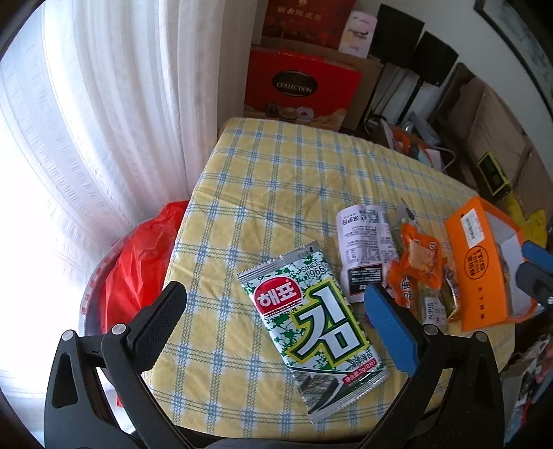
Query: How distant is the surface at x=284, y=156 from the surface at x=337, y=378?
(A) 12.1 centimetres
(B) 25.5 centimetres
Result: (B)
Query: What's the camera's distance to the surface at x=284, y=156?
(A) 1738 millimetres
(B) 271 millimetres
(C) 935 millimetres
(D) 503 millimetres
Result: (B)
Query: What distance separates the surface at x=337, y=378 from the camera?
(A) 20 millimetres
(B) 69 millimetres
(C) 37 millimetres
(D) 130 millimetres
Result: (D)
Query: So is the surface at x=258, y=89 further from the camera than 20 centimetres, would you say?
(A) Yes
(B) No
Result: (A)
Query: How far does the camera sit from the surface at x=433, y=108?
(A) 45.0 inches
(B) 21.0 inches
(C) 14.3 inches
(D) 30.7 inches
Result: (D)
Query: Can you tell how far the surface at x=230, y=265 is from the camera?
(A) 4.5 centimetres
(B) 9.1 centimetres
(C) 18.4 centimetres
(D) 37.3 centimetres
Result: (C)
